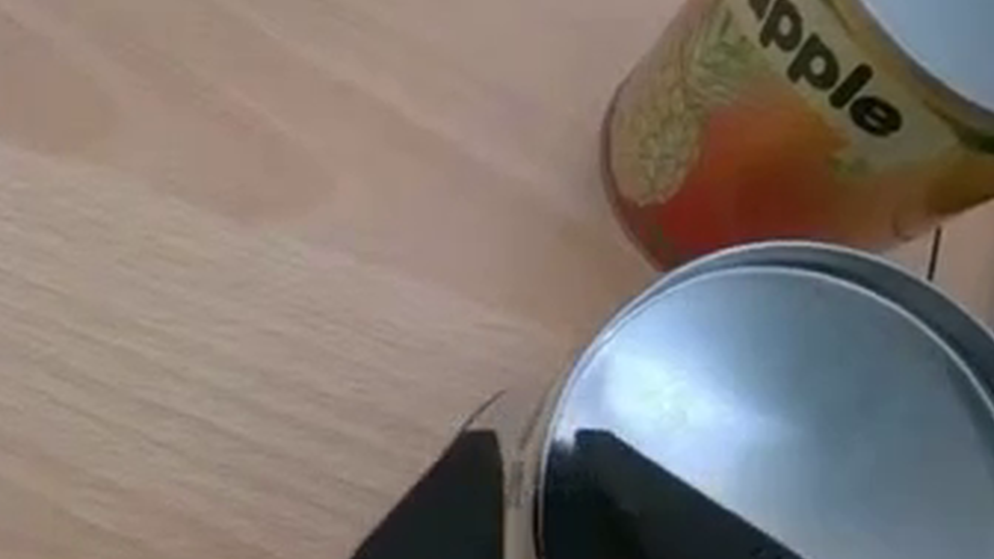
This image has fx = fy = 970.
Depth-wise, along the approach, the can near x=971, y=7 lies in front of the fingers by 4.8 centimeters.
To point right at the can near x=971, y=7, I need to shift 6.3 centimeters right and 5.0 centimeters up.
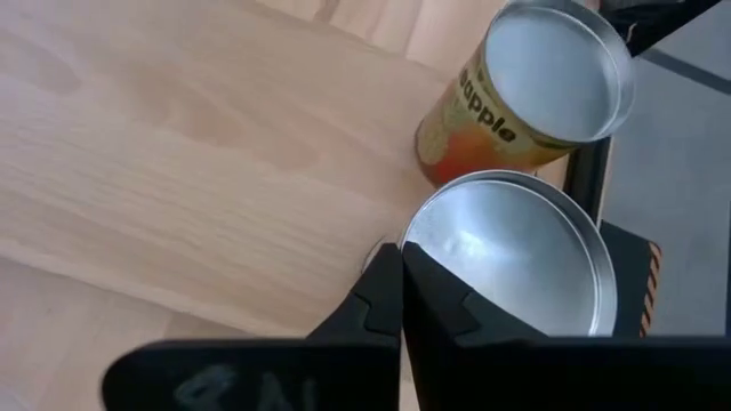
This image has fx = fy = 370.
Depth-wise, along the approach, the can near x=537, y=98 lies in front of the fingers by 6.2 centimeters.
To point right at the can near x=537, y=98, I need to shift 6.0 centimeters right and 4.3 centimeters up.
